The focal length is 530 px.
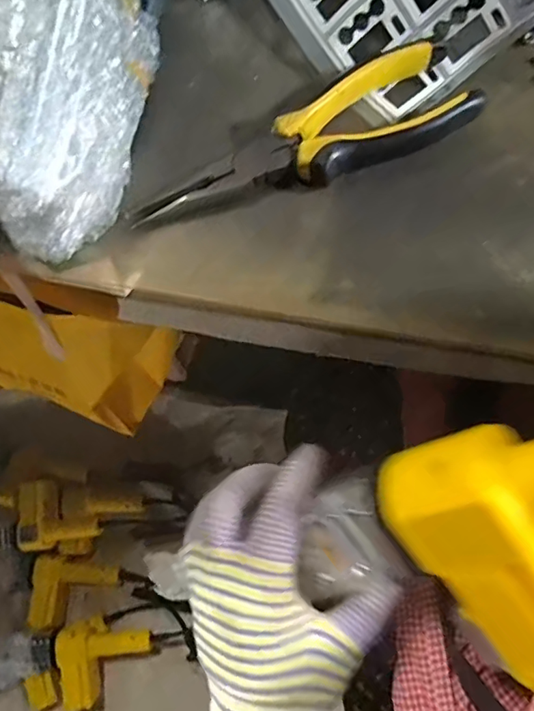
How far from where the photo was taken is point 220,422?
3.334 feet

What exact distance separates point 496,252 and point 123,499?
0.858m

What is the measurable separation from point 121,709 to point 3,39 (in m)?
1.037

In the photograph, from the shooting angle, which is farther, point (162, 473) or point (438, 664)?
point (162, 473)

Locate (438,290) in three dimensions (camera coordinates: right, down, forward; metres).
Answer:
(0.086, -0.033, 0.265)

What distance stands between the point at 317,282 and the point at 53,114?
0.462ft

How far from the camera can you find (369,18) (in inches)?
11.36

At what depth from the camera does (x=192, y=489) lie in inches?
39.06

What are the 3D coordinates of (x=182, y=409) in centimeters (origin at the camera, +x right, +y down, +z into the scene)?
(-16.7, 10.8, 104.2)

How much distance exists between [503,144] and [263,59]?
14.6 centimetres

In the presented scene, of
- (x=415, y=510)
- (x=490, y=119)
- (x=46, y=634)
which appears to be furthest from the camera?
(x=46, y=634)

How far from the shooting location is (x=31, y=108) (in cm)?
21.8

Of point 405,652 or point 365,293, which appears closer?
point 365,293

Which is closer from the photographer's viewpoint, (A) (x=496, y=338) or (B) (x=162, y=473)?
(A) (x=496, y=338)

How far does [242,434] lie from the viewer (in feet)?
3.364

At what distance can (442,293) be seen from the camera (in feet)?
0.870

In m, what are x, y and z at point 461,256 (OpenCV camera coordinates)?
(0.100, -0.051, 0.270)

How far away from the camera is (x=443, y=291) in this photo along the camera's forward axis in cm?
26.5

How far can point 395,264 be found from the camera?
0.268 m

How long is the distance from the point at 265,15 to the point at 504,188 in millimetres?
179

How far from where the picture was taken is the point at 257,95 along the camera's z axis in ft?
0.989

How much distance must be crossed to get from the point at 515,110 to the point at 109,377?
0.478 meters

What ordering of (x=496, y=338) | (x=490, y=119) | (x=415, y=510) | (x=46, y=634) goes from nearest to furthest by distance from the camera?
(x=415, y=510) → (x=496, y=338) → (x=490, y=119) → (x=46, y=634)
